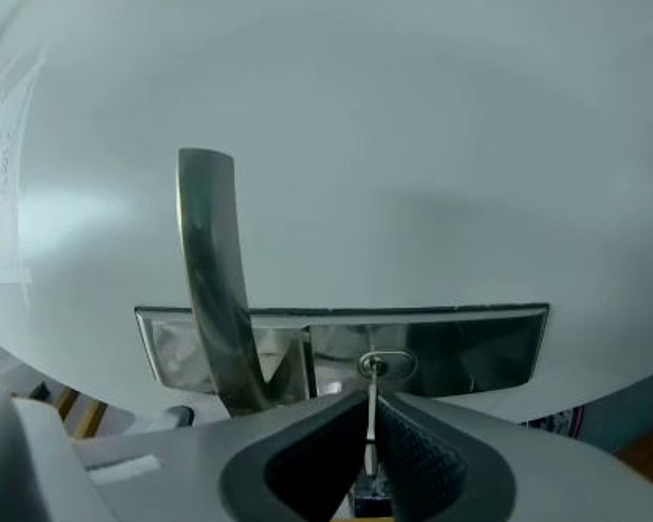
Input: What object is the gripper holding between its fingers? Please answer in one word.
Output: Key
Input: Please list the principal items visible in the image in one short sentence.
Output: The image shows a pale door, a metal handle, a metal lock plate, a key and the gripper's dark-padded fingers.
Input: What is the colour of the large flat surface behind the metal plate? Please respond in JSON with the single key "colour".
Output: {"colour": "white"}
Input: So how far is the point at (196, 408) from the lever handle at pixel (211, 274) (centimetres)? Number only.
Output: 17.7
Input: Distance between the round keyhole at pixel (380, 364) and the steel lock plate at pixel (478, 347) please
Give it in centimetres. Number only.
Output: 7.3
